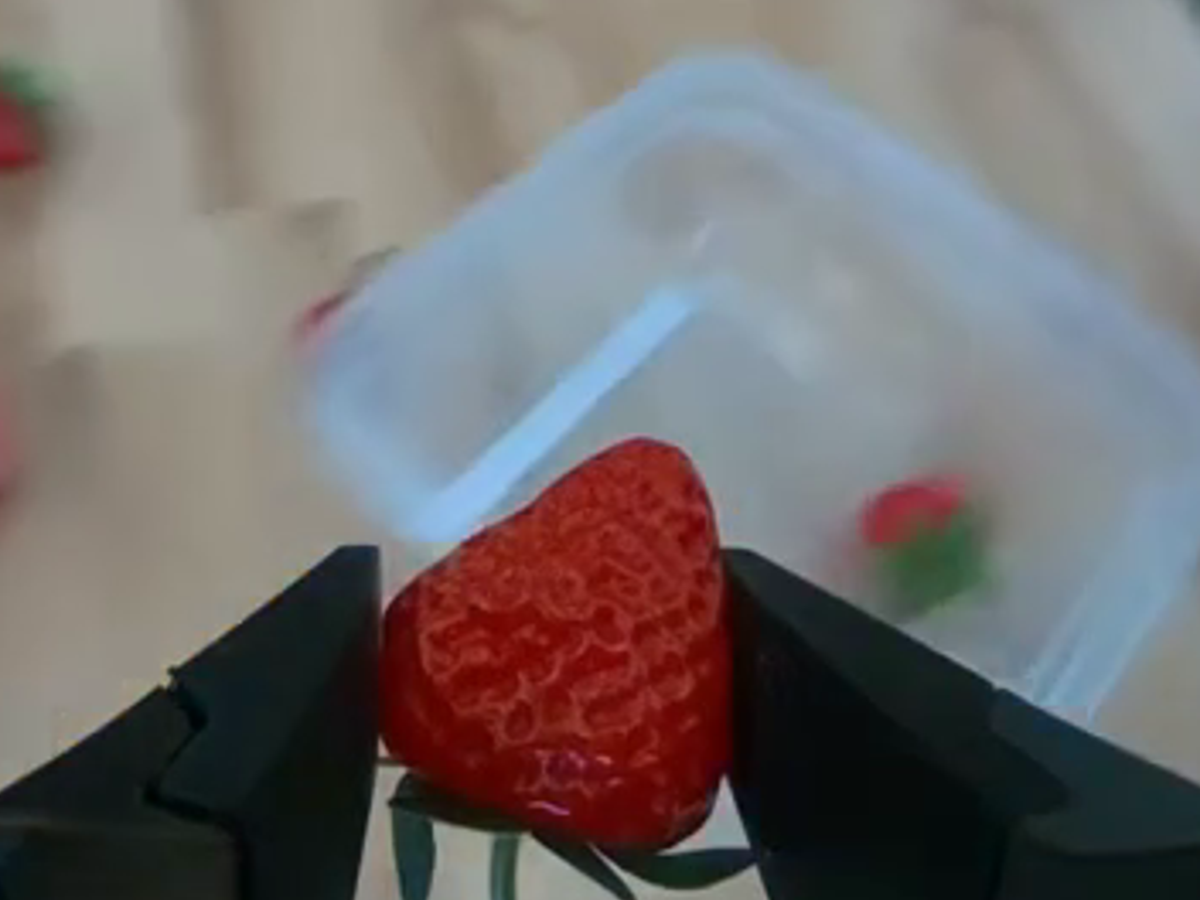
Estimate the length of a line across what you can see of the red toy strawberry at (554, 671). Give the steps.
True size: about 3.0 cm
Edges: (542, 492), (567, 839)
Size in pixels = sqrt((567 - 542)^2 + (839 - 492)^2) = 348 px
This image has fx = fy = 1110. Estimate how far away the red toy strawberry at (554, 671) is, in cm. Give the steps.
Depth = focal length * true size / size in pixels = 1110 * 3.0 / 348 = 9.6 cm
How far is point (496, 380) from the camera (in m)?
0.319
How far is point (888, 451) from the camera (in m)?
0.321
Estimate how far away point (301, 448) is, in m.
0.301
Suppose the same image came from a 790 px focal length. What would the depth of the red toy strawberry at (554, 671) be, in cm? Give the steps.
Depth = focal length * true size / size in pixels = 790 * 3.0 / 348 = 6.8 cm
